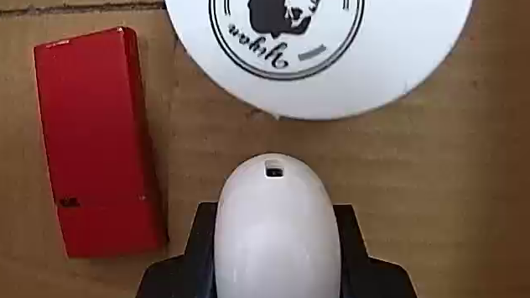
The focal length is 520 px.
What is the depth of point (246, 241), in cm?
8.8
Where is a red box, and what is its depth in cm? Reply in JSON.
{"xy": [89, 79], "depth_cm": 14.4}
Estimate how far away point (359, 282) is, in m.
0.091
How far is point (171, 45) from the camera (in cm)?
14.6
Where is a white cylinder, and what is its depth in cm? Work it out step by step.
Position in the image: (275, 242)
Edges: (217, 289), (339, 289)
Size in pixels = 339 - 217 = 122 px
Real size ≈ 2.2 cm
Distance from the camera = focal length · real size / size in pixels = 520 · 2.2 / 122 = 9.4 cm
